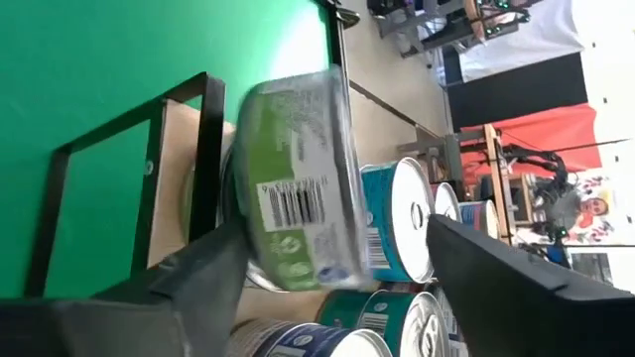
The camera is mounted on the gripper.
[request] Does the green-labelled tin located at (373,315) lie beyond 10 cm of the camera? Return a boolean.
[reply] True
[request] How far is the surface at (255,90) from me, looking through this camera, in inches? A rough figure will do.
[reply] 4 in
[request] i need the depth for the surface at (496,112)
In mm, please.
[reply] 3773 mm
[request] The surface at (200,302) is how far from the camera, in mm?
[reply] 68 mm
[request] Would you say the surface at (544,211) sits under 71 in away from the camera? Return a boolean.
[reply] False
